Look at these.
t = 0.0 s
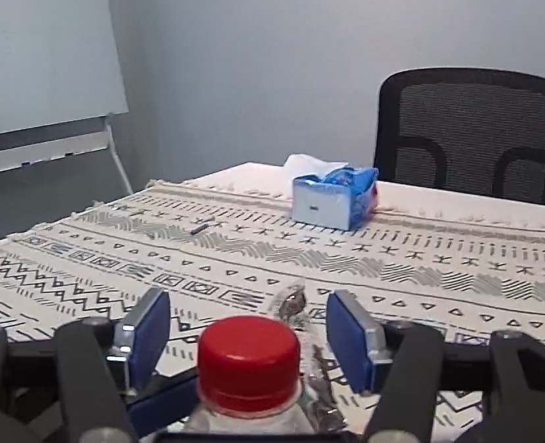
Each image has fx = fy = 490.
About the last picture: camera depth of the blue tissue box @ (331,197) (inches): 30.9
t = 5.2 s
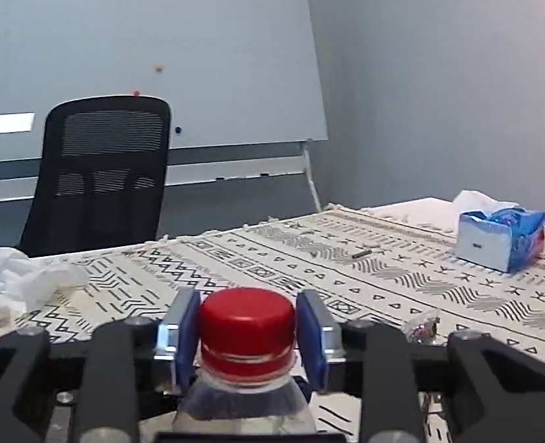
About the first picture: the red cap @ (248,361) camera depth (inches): 4.5
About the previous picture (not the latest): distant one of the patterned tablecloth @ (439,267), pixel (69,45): pixel (69,45)
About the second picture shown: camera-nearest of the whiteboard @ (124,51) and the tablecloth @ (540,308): tablecloth
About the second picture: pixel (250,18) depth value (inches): 87.8
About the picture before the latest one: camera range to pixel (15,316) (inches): 19.8
